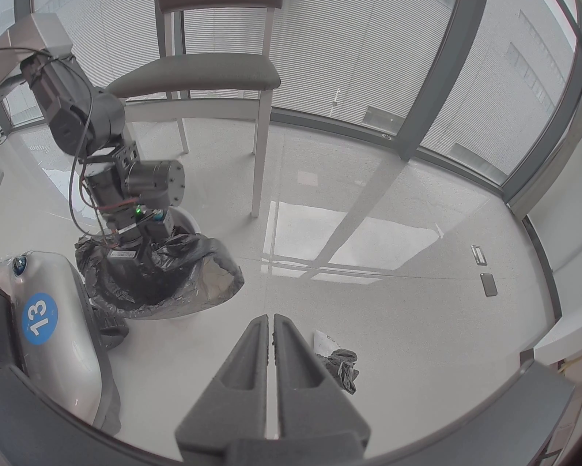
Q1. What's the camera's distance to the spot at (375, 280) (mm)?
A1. 611 millimetres

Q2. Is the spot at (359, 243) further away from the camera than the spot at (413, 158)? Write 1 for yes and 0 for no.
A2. 0

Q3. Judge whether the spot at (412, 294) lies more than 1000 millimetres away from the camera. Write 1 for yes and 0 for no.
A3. 0

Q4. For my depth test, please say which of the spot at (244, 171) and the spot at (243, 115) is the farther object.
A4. The spot at (244, 171)

